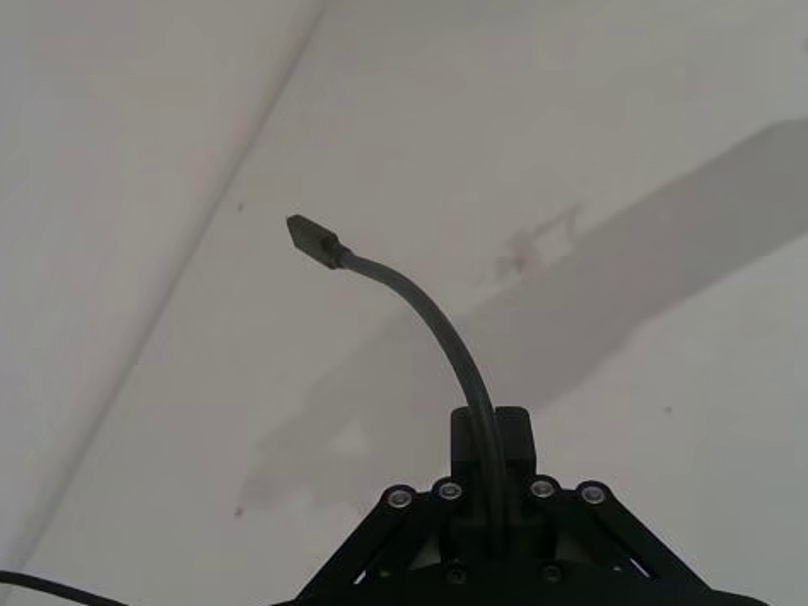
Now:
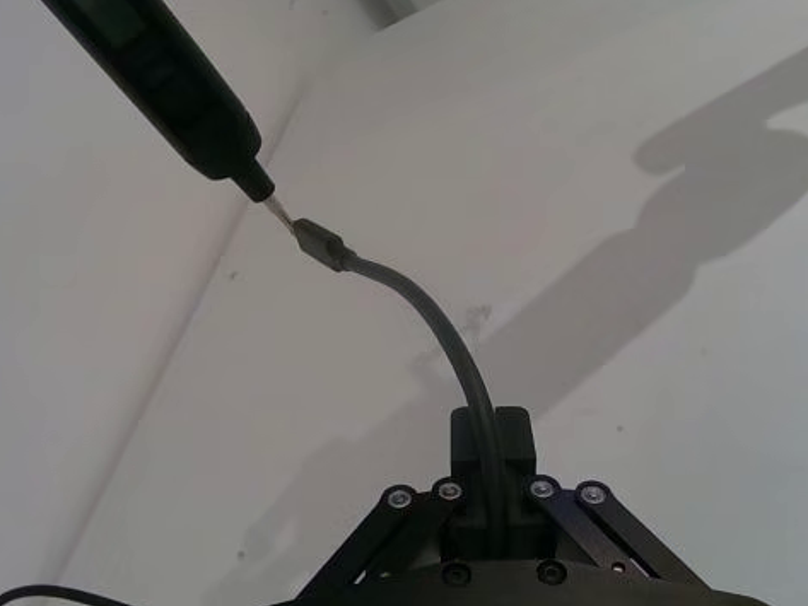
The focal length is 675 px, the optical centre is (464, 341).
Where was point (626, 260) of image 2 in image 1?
[671, 215]
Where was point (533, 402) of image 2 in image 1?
[563, 368]
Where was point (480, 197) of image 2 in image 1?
[511, 137]
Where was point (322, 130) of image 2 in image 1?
[339, 56]
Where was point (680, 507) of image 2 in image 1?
[726, 499]
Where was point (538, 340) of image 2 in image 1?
[571, 299]
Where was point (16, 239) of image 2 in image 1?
[5, 157]
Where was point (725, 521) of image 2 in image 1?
[777, 519]
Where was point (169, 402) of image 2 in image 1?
[167, 341]
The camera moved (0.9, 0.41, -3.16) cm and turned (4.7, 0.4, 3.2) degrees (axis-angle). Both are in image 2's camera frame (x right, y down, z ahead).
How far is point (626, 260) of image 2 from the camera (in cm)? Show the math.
Same point in image 1: (671, 215)
Lens distortion: small
With the camera's turn undone = (671, 215) rotated by (-4.7, -0.4, -3.2) degrees = (658, 261)
Shift in x = 658 - 626 = 32 px
Pixels from centre = 658 - 464 = 194 px
Depth = (focal length × move right - pixels from centre × move ahead) / shift = (675 × 0.9 - 194 × (-3.16)) / 32 = (607.5 - (-613.04)) / 32 = 1220.54 / 32 = 38.1 cm
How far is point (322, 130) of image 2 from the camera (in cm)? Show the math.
Same point in image 1: (339, 56)
Lens distortion: small
With the camera's turn undone = (339, 56) rotated by (-4.7, -0.4, -3.2) degrees = (324, 126)
Shift in y = 126 - 130 = -4 px, too small to triangulate
Depth ≈ 71.8 cm
